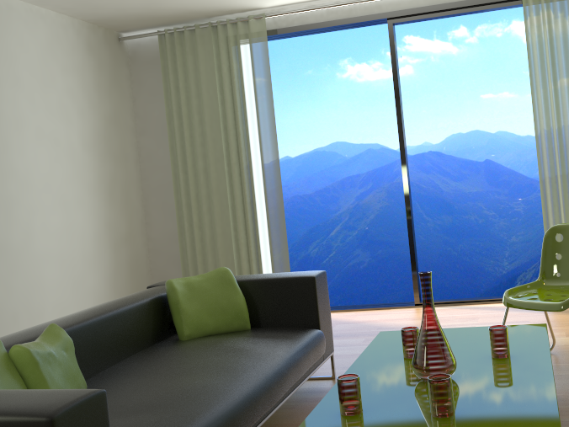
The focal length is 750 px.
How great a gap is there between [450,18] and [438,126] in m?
1.77

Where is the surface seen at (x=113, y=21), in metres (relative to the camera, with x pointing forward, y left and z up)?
(6.35, 1.43, 1.61)

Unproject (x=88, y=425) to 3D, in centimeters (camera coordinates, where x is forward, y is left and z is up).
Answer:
(199, 50, -55)

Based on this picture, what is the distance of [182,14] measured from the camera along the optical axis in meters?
6.30

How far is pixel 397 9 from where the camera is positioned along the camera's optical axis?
6.11 metres

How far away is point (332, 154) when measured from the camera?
12.4 meters

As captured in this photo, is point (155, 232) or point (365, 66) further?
point (365, 66)

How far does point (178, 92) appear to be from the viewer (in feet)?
21.8

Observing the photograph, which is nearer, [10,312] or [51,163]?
[10,312]

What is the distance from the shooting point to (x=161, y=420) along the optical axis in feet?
8.54

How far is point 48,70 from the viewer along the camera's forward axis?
18.9ft

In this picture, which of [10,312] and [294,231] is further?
[294,231]

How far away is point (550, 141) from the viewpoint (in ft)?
18.6

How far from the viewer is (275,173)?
640 centimetres

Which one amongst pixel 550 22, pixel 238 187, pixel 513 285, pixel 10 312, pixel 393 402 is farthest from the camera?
pixel 513 285

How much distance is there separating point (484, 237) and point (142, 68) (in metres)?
7.09

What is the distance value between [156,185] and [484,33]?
7114 millimetres

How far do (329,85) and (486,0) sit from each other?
655 cm

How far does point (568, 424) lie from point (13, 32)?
175 inches

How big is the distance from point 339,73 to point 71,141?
23.3ft

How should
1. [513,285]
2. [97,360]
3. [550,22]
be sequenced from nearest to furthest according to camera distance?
1. [97,360]
2. [550,22]
3. [513,285]

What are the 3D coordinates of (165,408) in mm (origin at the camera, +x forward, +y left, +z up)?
(2733, 423, -697)

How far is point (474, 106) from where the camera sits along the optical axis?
11.9 meters
